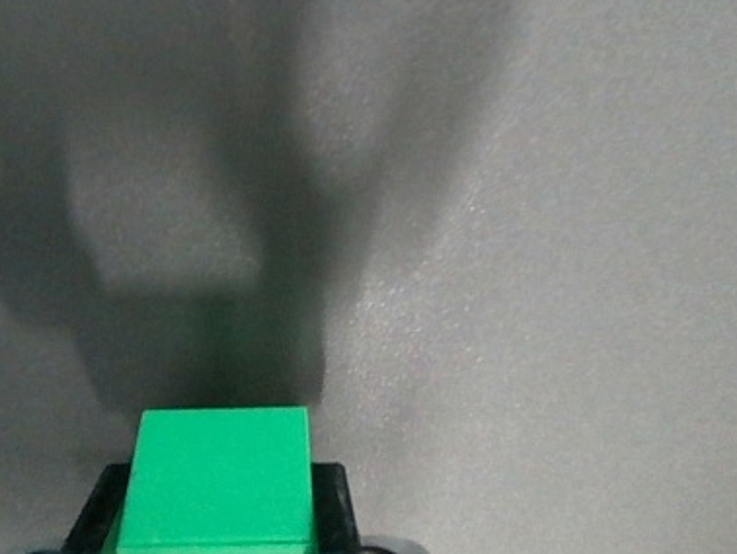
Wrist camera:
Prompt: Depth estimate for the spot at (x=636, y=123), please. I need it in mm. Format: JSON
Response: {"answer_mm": 145}

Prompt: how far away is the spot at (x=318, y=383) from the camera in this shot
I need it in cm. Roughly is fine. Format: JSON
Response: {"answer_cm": 17}

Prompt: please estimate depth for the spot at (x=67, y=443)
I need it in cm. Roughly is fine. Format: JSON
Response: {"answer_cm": 18}

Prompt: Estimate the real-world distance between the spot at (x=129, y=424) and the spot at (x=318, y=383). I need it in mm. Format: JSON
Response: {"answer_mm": 46}

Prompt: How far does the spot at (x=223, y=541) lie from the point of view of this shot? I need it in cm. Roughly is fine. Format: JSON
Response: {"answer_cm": 13}

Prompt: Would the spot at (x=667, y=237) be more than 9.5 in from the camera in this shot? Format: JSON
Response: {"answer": false}

